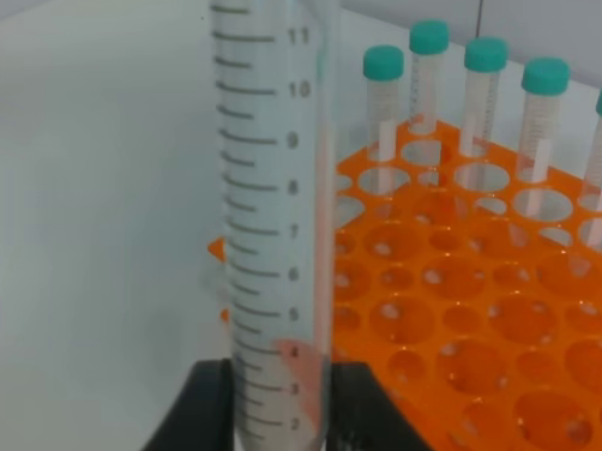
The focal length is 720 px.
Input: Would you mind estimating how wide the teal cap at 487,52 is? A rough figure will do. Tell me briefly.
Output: Looks like 2 cm.
